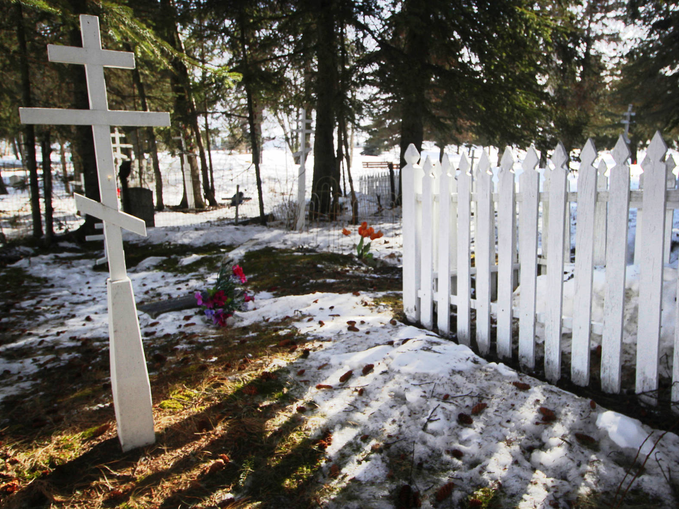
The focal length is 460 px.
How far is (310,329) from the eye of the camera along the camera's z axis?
3641 millimetres

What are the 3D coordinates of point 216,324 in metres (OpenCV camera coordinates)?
(-1.08, 0.62, 4.12)

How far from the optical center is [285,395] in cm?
260

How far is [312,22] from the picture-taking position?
941 cm

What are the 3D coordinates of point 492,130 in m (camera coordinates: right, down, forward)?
(3.27, -2.64, 9.60)

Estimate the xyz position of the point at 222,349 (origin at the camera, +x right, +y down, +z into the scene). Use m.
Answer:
(-0.86, 0.70, 3.44)

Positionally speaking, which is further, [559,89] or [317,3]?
[559,89]

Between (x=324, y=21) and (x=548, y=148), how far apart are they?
5.55 metres

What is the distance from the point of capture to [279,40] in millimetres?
10148

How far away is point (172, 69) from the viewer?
23.1ft

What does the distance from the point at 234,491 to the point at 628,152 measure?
2449mm

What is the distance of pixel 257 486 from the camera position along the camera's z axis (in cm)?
190

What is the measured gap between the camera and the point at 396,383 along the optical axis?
2578 millimetres

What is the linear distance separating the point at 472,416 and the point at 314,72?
946cm

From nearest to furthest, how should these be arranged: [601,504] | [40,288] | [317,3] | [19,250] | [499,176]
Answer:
[601,504]
[499,176]
[40,288]
[19,250]
[317,3]

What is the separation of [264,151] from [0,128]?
3134 cm

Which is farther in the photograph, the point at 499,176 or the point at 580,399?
the point at 499,176

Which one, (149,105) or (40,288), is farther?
(149,105)

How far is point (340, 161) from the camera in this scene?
41.1 feet

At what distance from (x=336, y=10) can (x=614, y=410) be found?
904cm

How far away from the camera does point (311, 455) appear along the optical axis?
206 cm

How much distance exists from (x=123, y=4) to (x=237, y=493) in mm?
8502

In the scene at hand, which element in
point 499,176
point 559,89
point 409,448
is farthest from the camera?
point 559,89
